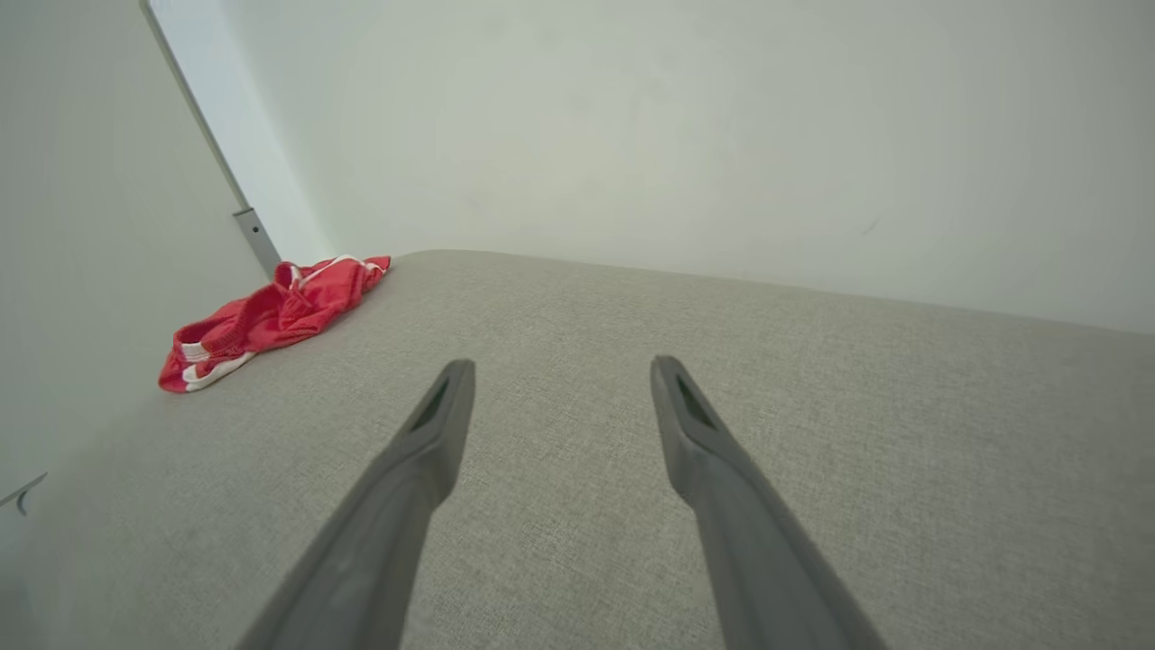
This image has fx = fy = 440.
Q: Is the garment located at column 272, row 317's width under 11 cm? Return a boolean.
A: True
Q: please estimate depth for the garment located at column 272, row 317
A: 42.4 cm.
